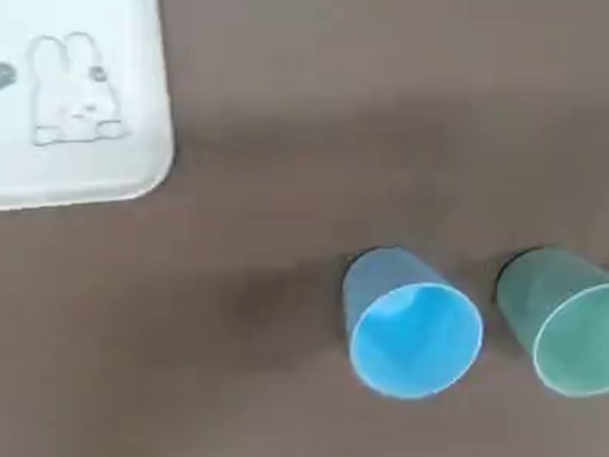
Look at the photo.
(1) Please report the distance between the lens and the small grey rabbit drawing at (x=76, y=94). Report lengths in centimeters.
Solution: Around 36.3 cm.
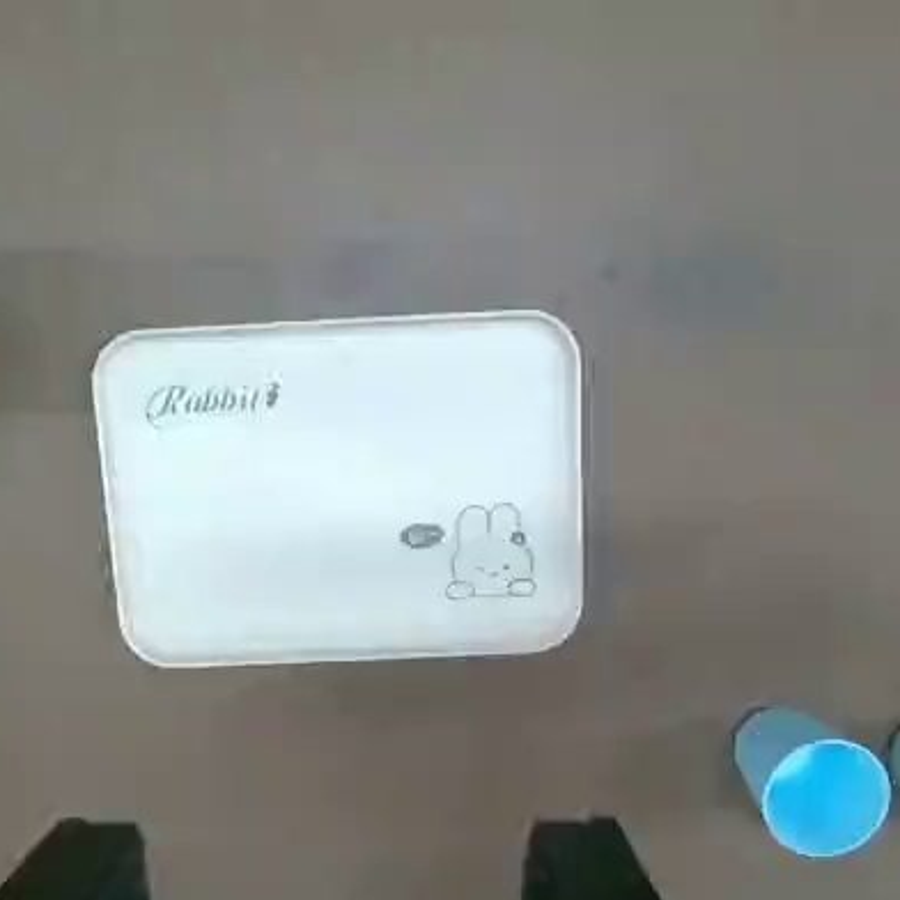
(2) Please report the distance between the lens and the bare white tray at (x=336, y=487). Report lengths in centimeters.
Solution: Around 58.0 cm.
